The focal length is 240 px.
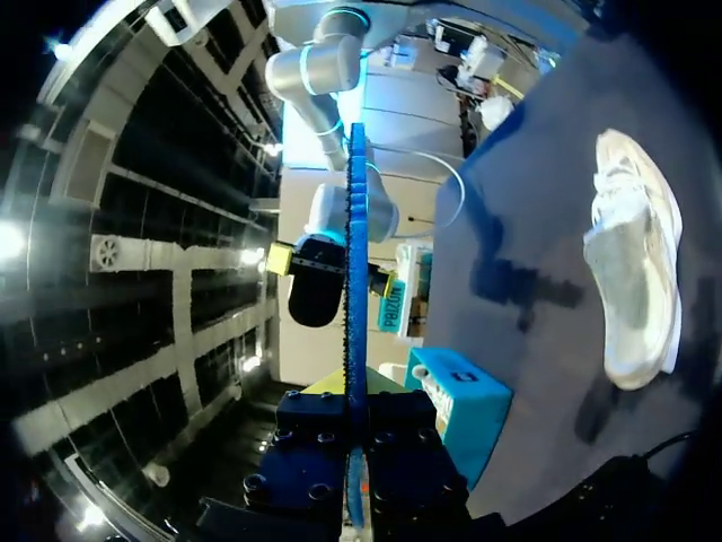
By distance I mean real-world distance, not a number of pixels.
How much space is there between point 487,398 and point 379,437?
1.350 feet

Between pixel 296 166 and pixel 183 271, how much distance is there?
11.926ft

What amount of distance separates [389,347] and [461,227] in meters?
2.035

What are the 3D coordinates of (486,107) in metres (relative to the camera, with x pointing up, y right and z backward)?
(1.330, 1.008, -1.324)

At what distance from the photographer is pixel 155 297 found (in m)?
3.229

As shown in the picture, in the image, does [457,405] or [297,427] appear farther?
[457,405]

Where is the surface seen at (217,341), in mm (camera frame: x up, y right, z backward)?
(-1597, -3493, -4996)

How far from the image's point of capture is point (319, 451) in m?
0.062

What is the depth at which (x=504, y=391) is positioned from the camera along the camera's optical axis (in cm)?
36.9

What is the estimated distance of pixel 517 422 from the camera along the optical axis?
0.317 metres

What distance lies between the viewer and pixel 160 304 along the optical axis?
11.055 feet

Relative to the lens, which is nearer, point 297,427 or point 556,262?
point 297,427

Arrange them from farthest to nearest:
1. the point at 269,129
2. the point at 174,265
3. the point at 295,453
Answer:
the point at 269,129
the point at 174,265
the point at 295,453

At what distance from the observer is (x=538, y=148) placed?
32.0 centimetres

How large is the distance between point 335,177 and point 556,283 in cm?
210.3

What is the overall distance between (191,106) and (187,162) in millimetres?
1220

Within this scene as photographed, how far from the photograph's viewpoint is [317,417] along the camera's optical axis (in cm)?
7.2

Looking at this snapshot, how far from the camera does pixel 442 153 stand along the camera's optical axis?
2095 millimetres

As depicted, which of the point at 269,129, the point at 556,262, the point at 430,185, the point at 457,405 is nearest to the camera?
the point at 556,262

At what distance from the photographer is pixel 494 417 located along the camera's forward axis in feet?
1.167

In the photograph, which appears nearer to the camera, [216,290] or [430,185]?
[430,185]

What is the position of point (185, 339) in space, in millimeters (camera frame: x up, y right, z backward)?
(-1319, -3656, -3945)

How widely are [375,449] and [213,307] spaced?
613.3 cm
